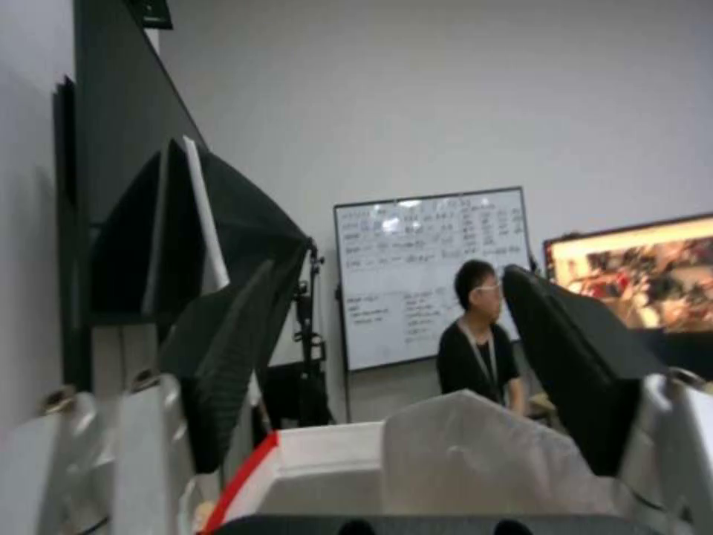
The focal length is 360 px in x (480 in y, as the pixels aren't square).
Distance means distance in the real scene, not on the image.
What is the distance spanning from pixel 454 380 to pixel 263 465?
5.622 ft

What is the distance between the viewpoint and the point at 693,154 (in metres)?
3.15

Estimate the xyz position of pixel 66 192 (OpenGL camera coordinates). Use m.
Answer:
(-0.588, 0.121, -0.729)

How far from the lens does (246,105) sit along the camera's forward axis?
273.2 cm

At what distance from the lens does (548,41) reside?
3074mm

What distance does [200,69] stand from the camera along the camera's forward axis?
8.906 ft

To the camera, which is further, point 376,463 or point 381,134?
point 381,134

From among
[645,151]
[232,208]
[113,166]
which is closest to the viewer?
[113,166]

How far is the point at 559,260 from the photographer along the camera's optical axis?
4.008 ft

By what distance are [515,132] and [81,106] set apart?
302.1 centimetres

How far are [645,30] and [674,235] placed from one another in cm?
308.4

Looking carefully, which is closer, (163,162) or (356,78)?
(163,162)

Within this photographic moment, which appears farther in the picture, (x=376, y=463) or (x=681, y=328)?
(x=681, y=328)

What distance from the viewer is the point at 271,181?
106.62 inches

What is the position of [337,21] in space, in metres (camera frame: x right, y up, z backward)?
(-0.155, 1.492, -2.865)

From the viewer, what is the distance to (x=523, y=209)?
9.398 ft

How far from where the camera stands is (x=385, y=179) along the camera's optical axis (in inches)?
111.00

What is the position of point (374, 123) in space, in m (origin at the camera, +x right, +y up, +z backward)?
(0.137, 0.871, -2.838)

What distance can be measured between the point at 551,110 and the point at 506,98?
15.74 inches

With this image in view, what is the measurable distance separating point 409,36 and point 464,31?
474 mm

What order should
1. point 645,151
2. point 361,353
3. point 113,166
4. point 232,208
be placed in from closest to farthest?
point 113,166 → point 232,208 → point 361,353 → point 645,151

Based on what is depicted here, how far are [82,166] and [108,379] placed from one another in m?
0.45

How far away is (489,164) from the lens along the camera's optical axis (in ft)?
9.63
